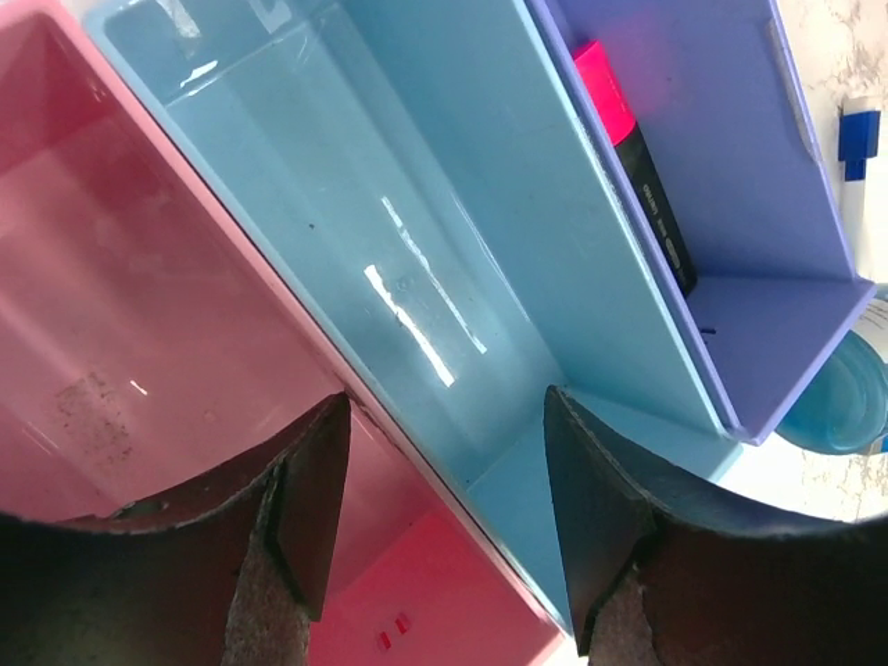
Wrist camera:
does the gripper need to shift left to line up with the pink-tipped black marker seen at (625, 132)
No
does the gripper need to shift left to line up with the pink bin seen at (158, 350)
Yes
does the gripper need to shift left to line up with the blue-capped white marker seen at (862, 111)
No
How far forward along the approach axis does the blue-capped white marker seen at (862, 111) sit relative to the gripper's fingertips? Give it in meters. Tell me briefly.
0.191 m along the approach axis.
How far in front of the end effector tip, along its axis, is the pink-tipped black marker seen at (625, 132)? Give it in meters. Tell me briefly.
Around 0.114 m to go.
